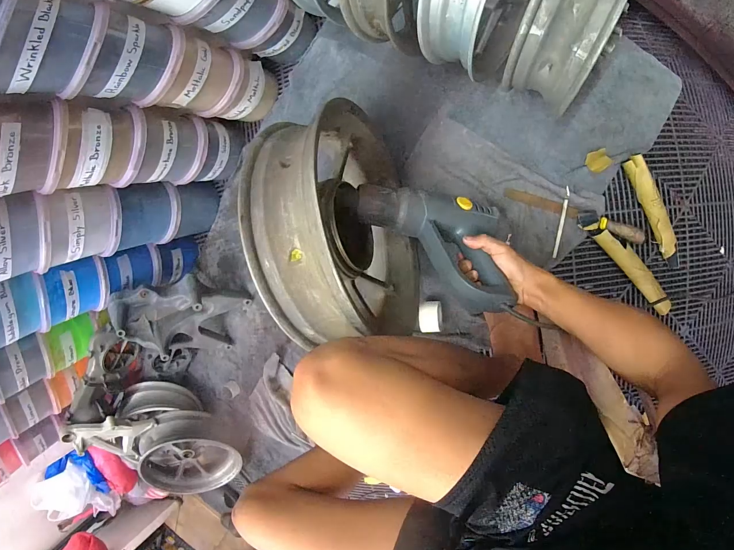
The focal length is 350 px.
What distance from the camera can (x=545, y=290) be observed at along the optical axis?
42.6 centimetres

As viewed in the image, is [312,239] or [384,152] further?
[384,152]

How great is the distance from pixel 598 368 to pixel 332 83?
72.5 centimetres

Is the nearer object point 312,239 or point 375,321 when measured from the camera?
point 312,239

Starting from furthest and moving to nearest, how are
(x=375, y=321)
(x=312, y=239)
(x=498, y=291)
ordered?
(x=375, y=321)
(x=498, y=291)
(x=312, y=239)

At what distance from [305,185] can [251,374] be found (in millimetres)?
728

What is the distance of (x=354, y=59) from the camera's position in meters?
0.654

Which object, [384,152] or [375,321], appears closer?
[375,321]

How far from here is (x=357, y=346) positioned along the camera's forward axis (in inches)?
14.44

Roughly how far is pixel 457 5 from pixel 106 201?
66.0 centimetres

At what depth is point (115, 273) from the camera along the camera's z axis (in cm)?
64.5

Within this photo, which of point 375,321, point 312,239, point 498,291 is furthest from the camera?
point 375,321

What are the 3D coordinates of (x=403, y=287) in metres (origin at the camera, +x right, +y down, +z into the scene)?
(0.066, 0.022, 0.638)

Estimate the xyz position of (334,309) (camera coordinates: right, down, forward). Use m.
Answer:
(-0.039, 0.041, 0.422)

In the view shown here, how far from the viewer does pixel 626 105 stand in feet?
1.607

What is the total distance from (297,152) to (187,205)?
49.9 cm

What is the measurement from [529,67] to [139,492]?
182.3 centimetres

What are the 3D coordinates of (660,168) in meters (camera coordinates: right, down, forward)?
(0.573, -0.216, 0.494)

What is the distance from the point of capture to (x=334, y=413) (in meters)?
0.308

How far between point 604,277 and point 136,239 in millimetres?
974

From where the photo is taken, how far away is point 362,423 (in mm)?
298

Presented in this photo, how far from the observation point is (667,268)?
52.8 cm

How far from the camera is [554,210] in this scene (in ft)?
1.921
